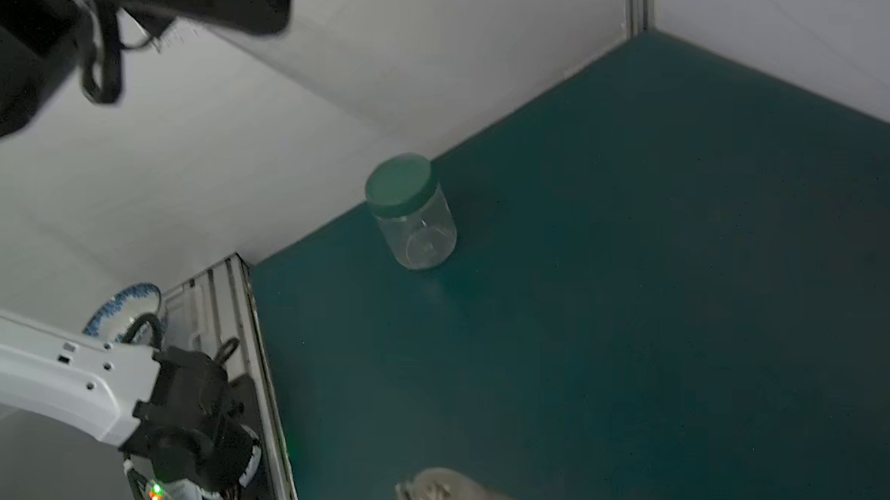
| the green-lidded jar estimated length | 129mm. |
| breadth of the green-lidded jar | 80mm. |
